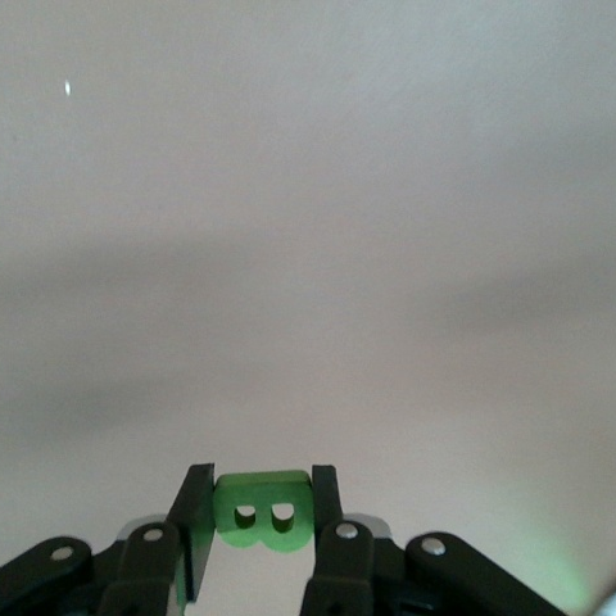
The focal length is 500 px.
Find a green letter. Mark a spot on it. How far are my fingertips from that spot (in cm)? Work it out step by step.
Where the fingertips would meet: at (261, 490), depth: about 16.4 cm
Green letter: at (262, 511), depth: about 15.1 cm
Ahead = object depth - fingertip depth = 15.1 - 16.4 = -1.3 cm
Right of the fingertips: about 0.1 cm
Down from the fingertips: about 0.2 cm
Straight-line distance = sqrt(ahead^2 + right^2 + down^2) = sqrt((-1.3)^2 + 0.1^2 + 0.2^2) = 1.3 cm
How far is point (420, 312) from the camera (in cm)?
36.9
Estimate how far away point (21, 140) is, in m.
0.316
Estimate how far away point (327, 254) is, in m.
0.351
